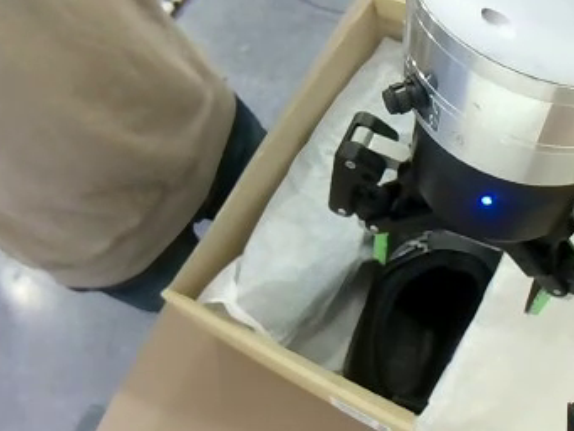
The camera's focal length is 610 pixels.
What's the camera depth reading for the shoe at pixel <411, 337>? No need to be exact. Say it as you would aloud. Four hundred sixty-eight millimetres.
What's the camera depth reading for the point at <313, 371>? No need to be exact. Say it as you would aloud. Three hundred ninety-six millimetres.
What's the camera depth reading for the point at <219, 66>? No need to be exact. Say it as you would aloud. One thousand eight hundred eighty-eight millimetres.
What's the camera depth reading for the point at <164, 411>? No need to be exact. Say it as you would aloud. Five hundred thirty-five millimetres.
